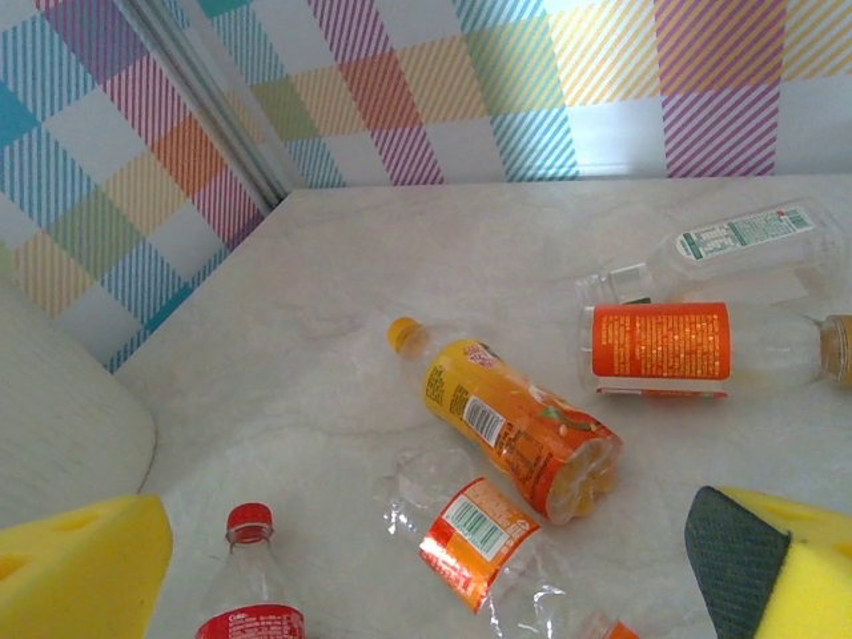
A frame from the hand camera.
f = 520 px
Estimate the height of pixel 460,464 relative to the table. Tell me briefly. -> Its height is 2.4 inches.
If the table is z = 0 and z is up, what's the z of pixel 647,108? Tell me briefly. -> It's 2.7 inches up.
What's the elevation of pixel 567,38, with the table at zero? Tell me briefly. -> It's 5.5 inches up.
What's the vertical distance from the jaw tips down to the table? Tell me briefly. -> The tips are 9.1 inches up.
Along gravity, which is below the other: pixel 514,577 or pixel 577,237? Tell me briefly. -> Pixel 577,237 is lower.
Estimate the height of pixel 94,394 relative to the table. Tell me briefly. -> It's 3.5 inches up.
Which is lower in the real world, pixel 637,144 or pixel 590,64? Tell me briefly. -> It's pixel 637,144.
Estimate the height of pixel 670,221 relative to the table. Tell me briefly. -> It's 0.0 inches up.
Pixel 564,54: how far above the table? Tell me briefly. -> It's 5.0 inches up.
